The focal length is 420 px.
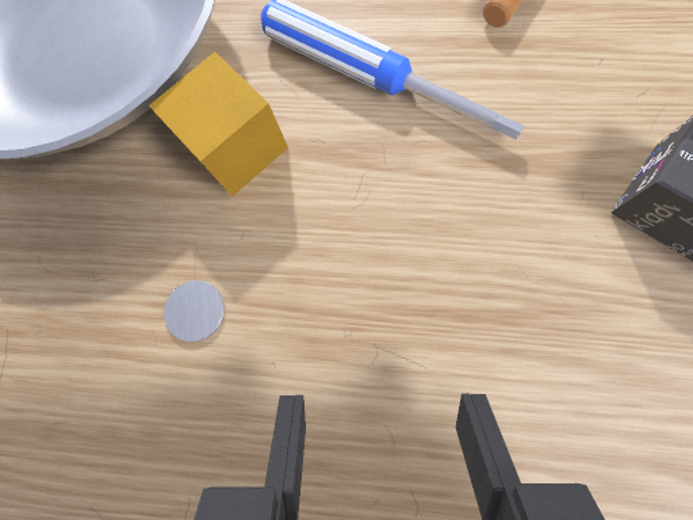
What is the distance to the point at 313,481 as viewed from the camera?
5.18 inches

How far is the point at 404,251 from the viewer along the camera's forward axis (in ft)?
0.48

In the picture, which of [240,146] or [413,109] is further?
[413,109]

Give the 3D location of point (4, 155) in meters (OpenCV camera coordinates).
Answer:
(-0.110, -0.034, 0.135)

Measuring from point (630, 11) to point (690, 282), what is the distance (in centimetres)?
10.7

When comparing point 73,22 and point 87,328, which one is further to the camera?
point 73,22

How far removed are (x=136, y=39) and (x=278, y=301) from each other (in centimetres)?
12.7

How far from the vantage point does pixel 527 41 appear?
0.16 m

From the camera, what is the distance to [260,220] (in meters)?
0.15

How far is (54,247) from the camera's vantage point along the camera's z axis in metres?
0.16

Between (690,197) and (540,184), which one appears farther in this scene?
(540,184)

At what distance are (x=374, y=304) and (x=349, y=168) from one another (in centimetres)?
5.1

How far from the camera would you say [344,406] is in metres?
0.14

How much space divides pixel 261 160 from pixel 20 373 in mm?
114

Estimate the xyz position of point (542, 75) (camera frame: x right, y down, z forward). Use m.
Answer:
(0.074, -0.070, 0.159)

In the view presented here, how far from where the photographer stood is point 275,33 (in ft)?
0.53

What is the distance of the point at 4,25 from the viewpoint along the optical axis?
0.593 feet
